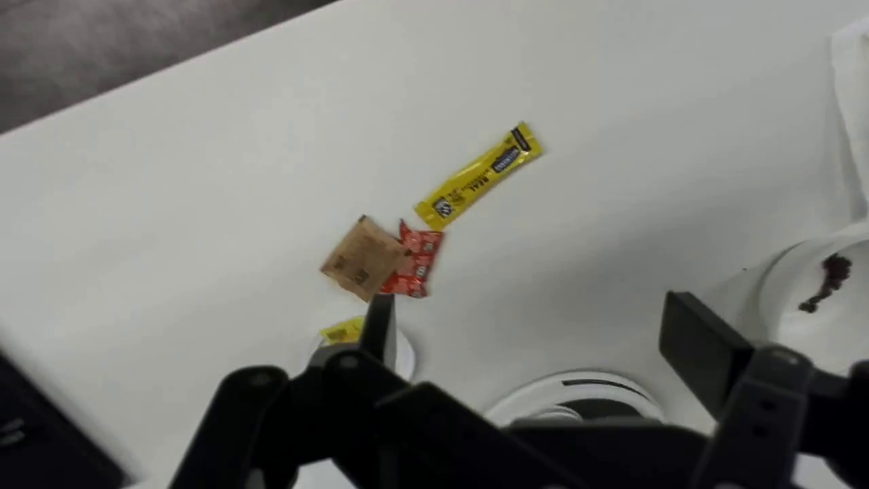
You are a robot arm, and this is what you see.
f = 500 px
Which direction, as seen by the camera, would carry the tan packet at pixel column 369, row 255 away from the yellow packet at pixel column 517, row 150 rather than toward it: right or left? Format: JSON
Answer: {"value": "left"}
Which is horizontally closer to the image's left edge, the yellow packet at pixel column 517, row 150 or the tan packet at pixel column 369, row 255? Format: JSON
Answer: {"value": "the tan packet"}
